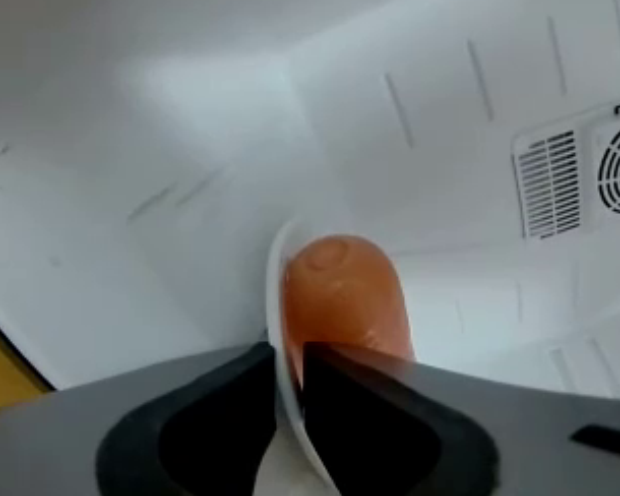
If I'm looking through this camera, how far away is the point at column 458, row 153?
Roughly 198 mm from the viewpoint.
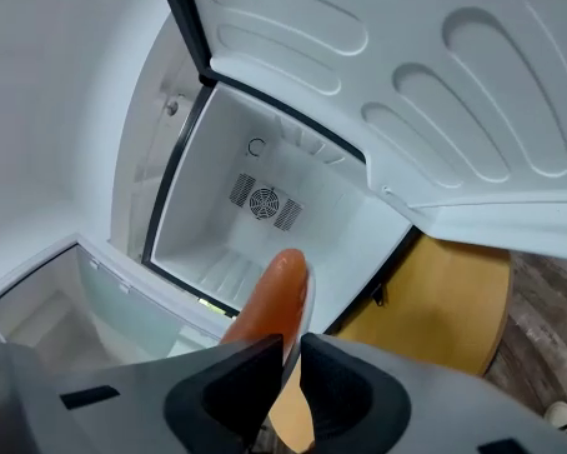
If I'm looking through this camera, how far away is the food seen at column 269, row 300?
Roughly 123 mm from the viewpoint.
